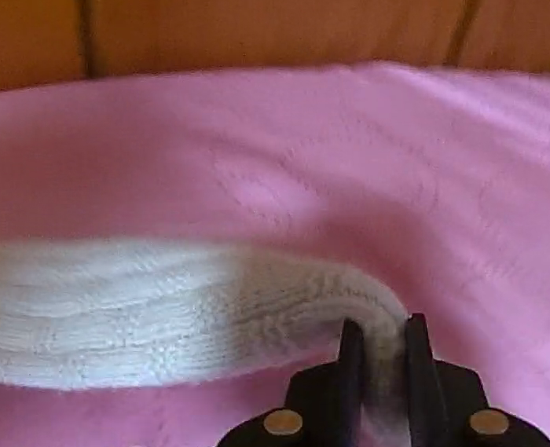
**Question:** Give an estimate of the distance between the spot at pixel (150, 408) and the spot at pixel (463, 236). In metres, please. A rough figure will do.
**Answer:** 0.22

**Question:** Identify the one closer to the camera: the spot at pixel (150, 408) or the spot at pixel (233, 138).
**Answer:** spot at pixel (150, 408)

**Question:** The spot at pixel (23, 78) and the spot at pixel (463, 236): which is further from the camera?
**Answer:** spot at pixel (23, 78)

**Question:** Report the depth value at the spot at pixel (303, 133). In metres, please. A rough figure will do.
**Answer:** 0.37

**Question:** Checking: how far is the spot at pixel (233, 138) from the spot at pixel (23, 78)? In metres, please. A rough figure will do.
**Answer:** 0.23

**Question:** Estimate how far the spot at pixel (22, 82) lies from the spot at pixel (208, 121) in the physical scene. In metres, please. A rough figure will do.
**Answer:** 0.21

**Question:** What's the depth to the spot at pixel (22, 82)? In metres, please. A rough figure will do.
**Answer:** 0.41

